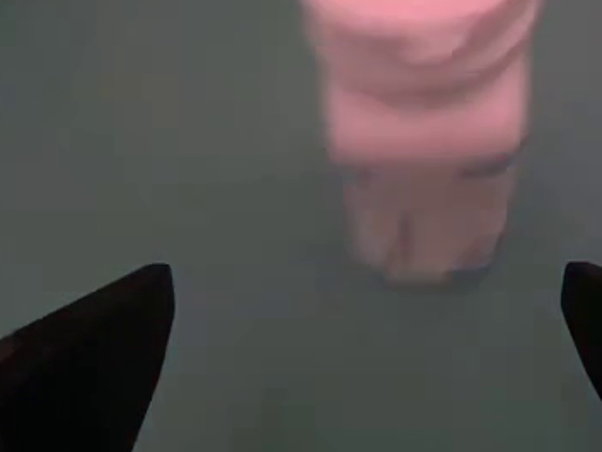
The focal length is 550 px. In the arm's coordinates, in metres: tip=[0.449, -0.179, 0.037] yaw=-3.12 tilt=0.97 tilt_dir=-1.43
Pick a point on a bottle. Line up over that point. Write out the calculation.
Bottle: at (427, 70)
Where the gripper would land: (386, 352)
Error right in the image ≈ 0.014 m
Error up in the image ≈ 0.021 m
Image right, in the arm's axes = (cos(yaw), sin(yaw)) = (cos(-3.12), sin(-3.12)) = (-1.000, -0.022)
Image up, in the arm's axes = (-sin(yaw), cos(yaw)) = (0.022, -1.000)
Move = error right × image right + error up × image up = 0.014 × (-1.000, -0.022) + 0.021 × (0.022, -1.000) = (-0.014, -0.021) m
New position = tip + move = (0.449, -0.179) + (-0.014, -0.021) = (0.435, -0.200) m
Length of the move = √((-0.014)² + (-0.021)²) = 0.025 m
Lined up before moving (within 0.02 m)? 0.025 ≥ 0.02, so no
